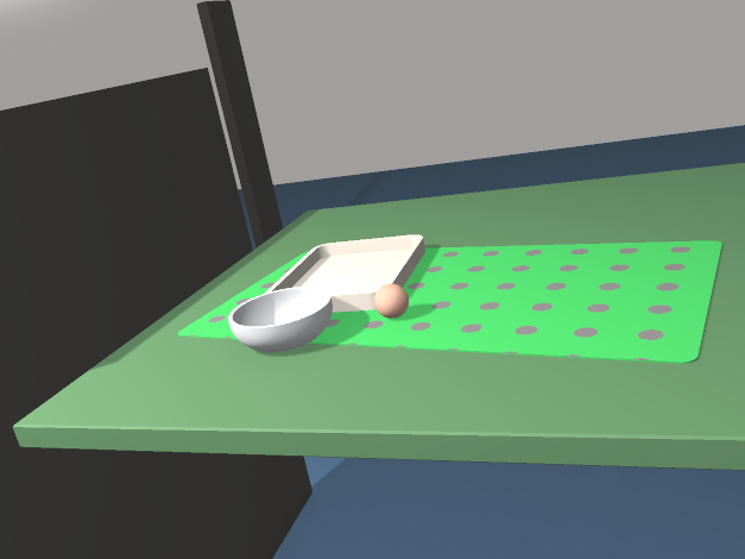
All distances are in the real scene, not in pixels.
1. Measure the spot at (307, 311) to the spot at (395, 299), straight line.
approximately 0.124 meters
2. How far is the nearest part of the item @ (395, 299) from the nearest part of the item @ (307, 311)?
approximately 0.048 meters
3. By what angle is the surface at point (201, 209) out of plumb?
approximately 0 deg
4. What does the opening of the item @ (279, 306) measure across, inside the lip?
approximately 0.111 meters
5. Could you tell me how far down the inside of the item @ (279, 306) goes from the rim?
approximately 0.035 meters
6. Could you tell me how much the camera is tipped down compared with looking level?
approximately 19 deg
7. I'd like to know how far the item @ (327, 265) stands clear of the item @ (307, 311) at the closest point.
approximately 0.007 meters
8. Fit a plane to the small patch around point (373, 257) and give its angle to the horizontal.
approximately 1 deg
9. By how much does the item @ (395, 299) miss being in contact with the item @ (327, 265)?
approximately 0.018 meters
